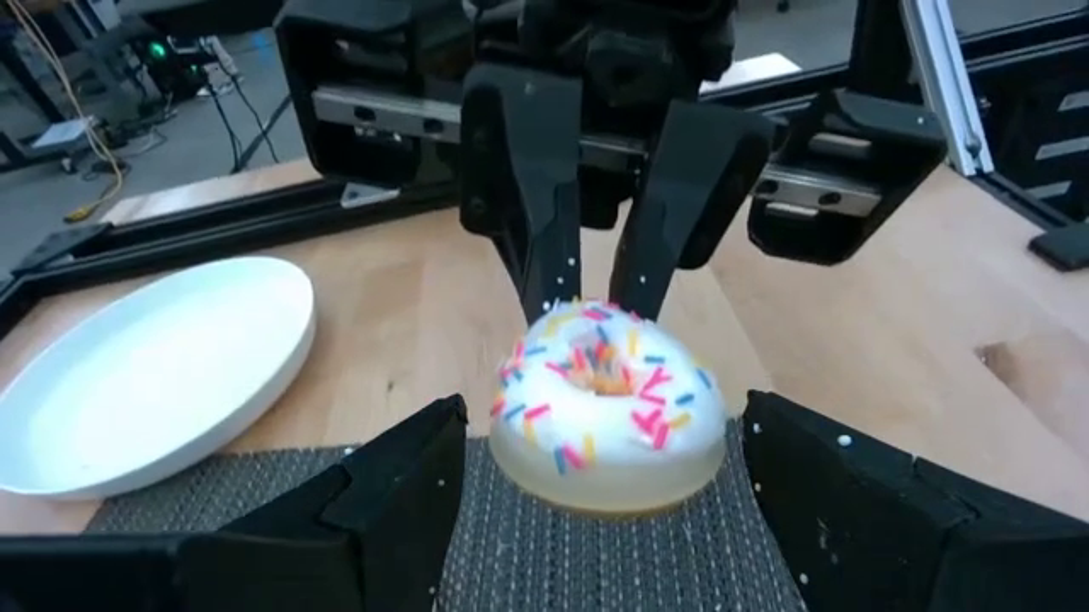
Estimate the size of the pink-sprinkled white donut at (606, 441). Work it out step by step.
True size ≈ 4.2 cm
Edges: (501, 371), (720, 461)
Apparent size = sqrt((720 - 501)^2 + (461 - 371)^2) = 237 px
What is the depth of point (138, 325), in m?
0.385
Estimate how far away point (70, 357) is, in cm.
36.3
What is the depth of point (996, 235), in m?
0.319
